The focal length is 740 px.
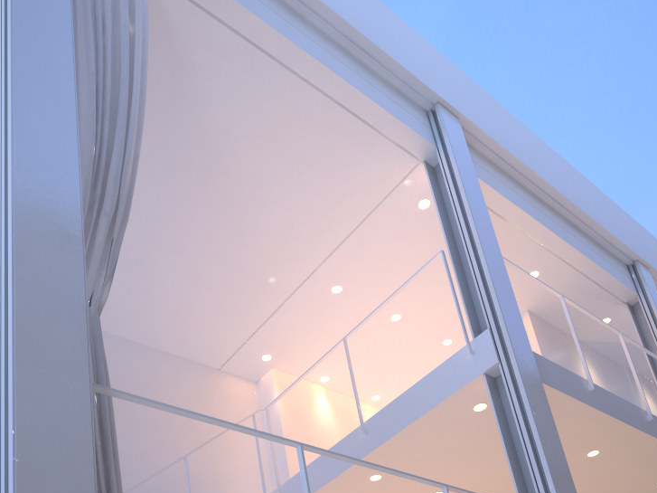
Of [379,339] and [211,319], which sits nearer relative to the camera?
[211,319]

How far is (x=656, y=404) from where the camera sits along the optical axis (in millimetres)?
5351

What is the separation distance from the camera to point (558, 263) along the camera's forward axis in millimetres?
4467

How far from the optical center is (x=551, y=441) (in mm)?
2711

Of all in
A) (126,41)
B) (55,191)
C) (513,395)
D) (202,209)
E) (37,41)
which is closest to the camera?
(55,191)

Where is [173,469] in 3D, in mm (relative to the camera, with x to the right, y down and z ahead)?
(-840, 1114, 3906)

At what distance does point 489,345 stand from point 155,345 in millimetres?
2131

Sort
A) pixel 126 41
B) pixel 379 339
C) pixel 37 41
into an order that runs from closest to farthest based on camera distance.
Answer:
pixel 37 41
pixel 126 41
pixel 379 339

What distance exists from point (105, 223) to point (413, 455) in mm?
1902

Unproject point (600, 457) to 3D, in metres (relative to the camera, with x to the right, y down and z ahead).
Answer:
(1.41, 1.01, 3.73)

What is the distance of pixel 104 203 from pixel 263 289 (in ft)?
7.08

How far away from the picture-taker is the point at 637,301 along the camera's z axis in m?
4.83

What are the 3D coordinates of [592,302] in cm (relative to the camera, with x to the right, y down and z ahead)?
(161, 31, 477)

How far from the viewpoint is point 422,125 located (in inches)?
150

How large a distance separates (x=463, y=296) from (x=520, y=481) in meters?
0.88

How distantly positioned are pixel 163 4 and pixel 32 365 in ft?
6.50

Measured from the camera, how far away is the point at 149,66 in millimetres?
3315

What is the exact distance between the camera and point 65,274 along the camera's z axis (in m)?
1.67

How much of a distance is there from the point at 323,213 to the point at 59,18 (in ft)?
6.06

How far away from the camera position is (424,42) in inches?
163

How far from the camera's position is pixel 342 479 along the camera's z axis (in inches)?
137

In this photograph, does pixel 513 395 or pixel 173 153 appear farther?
pixel 173 153
